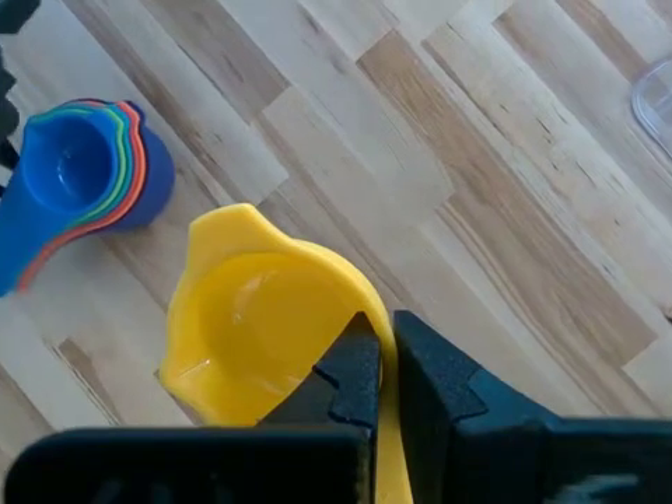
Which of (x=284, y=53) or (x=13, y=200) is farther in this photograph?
(x=284, y=53)

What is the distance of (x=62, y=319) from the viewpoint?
0.346 meters

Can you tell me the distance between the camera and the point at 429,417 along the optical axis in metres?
0.070

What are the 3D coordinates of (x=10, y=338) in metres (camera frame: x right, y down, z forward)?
(-0.252, 0.066, 0.350)

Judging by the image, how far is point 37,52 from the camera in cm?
34.6

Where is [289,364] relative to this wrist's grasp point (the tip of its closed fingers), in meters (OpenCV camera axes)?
(-0.024, 0.010, 0.007)

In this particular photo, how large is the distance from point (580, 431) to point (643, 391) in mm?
352

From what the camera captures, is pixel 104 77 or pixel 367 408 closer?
pixel 367 408

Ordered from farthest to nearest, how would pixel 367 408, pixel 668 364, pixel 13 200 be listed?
pixel 668 364, pixel 13 200, pixel 367 408

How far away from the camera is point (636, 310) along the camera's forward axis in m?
0.314

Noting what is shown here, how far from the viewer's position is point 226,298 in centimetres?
11.2

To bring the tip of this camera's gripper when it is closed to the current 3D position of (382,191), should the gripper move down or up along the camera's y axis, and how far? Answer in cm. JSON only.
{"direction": "up", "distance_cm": 6.3}

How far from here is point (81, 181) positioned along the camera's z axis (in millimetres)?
279

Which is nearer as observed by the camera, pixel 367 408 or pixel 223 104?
pixel 367 408

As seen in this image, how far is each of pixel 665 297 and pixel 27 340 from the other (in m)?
0.472

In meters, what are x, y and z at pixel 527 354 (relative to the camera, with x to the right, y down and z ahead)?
(0.136, 0.073, 0.320)

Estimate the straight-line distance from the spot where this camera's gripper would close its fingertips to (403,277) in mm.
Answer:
221

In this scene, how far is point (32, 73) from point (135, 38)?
85mm

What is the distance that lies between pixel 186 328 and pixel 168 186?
24.4 centimetres

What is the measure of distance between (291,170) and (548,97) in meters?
0.189

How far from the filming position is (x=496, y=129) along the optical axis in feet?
1.050

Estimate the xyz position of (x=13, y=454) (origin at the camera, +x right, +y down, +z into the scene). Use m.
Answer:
(-0.250, 0.157, 0.350)

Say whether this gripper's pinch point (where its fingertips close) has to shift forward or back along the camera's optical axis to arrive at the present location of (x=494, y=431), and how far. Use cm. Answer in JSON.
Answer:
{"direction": "back", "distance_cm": 5.5}

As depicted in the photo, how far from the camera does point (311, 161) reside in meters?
0.331

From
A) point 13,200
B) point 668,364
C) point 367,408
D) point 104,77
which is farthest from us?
point 104,77

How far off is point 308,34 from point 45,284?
27.4 centimetres

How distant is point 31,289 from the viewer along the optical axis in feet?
1.143
